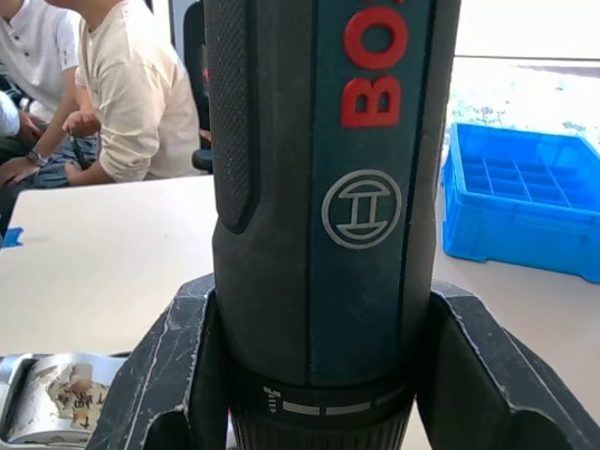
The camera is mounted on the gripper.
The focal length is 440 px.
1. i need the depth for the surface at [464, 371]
About 6.6 cm.
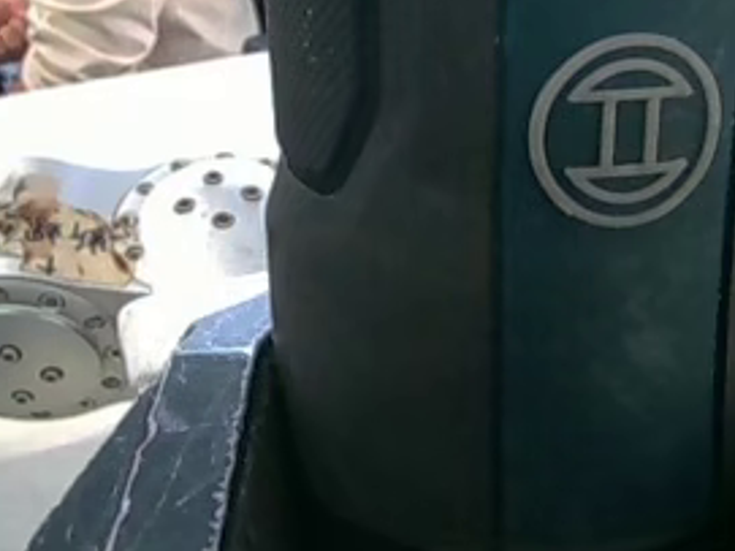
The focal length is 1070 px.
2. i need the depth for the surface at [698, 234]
About 6.2 cm.
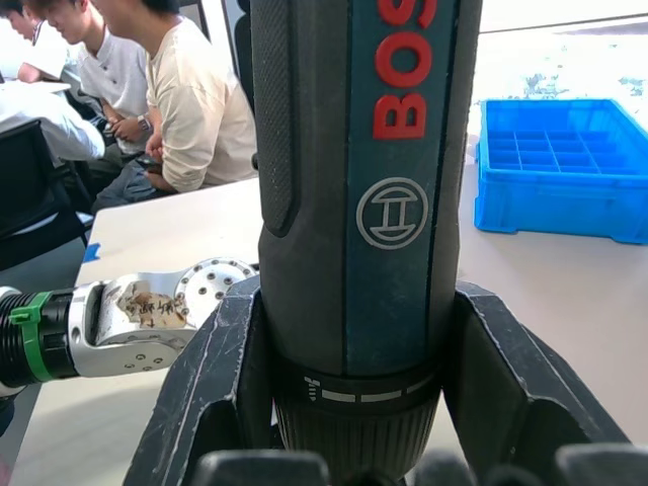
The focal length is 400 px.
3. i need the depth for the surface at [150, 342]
About 25.4 cm.
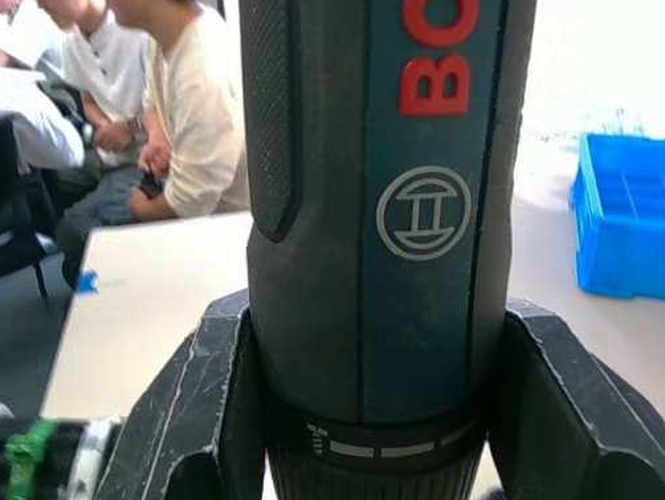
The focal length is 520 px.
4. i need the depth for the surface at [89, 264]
About 56.0 cm.
